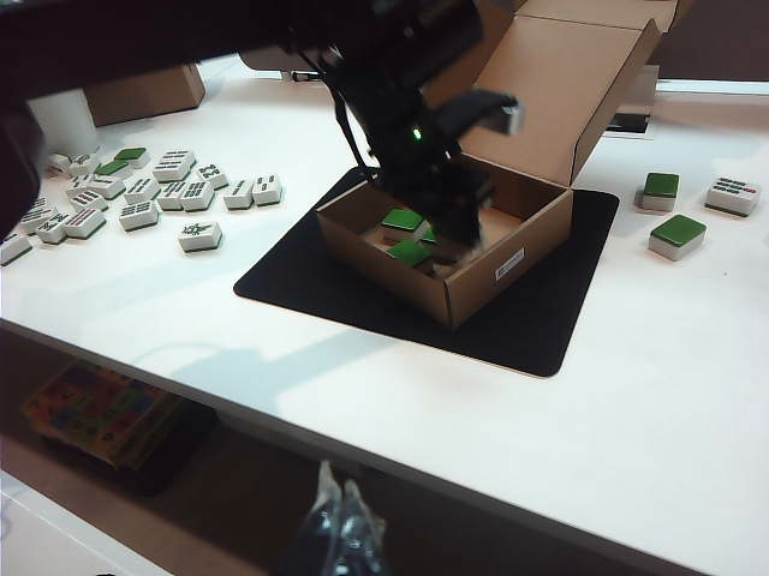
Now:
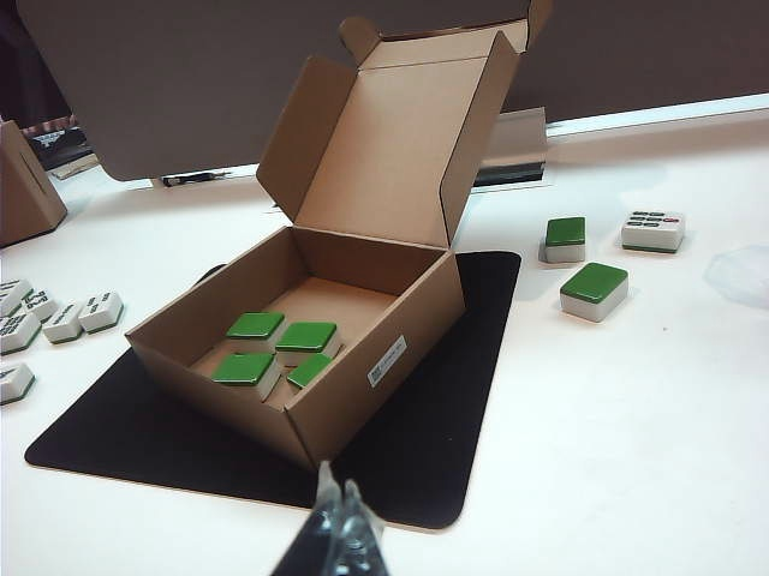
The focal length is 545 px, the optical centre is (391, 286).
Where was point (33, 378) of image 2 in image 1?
[221, 234]
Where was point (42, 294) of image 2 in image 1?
[213, 167]
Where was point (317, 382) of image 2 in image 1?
[467, 269]
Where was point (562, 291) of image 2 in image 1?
[652, 233]
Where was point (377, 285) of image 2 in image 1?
[504, 206]
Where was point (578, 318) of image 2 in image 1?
[660, 256]
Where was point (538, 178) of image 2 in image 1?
[642, 130]
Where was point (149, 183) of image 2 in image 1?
[279, 74]
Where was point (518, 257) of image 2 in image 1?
[617, 200]
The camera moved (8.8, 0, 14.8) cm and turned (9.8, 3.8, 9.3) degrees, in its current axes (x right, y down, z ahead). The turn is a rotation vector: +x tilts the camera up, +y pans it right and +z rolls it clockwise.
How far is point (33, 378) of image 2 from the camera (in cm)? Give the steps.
Same point in image 1: (221, 234)
Lens distortion: small
Corrected for the turn = (221, 234) rotated by (-9.8, -3.8, -9.3) degrees = (181, 359)
Parallax in x = 181 - 33 = 148 px
Pixels from centre = 181 - 391 = -210 px
Depth = (focal length * move right - pixels from centre * move ahead) / parallax = (545 * 8.8 - (-210) * 14.8) / 148 = (4796 - (-3108)) / 148 = 7904 / 148 = 53.4 cm
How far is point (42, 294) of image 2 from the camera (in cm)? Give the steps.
Same point in image 1: (213, 167)
Lens distortion: small
Corrected for the turn = (213, 167) rotated by (-9.8, -3.8, -9.3) degrees = (166, 293)
Parallax in x = 166 - 42 = 124 px
Pixels from centre = 166 - 391 = -225 px
Depth = (focal length * move right - pixels from centre * move ahead) / parallax = (545 * 8.8 - (-225) * 14.8) / 124 = (4796 - (-3330)) / 124 = 8126 / 124 = 65.5 cm
